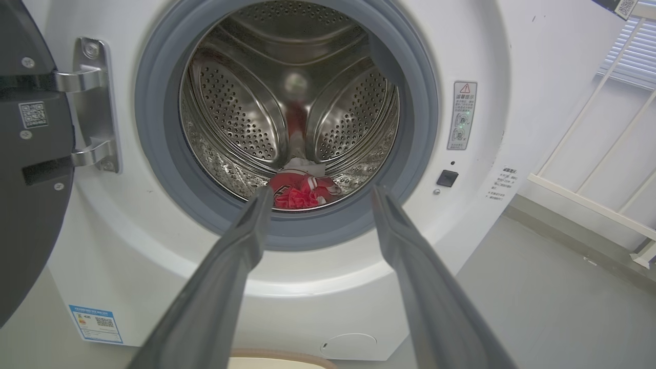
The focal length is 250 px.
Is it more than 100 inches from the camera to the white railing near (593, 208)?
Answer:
No
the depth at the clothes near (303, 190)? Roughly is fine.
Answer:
20 inches
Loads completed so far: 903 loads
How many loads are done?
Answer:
So far, 903 loads have been completed.
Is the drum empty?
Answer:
No, there is some fabric inside it.
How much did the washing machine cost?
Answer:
Can't tell from the photo.
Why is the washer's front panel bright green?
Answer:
It isn't green; it's white.
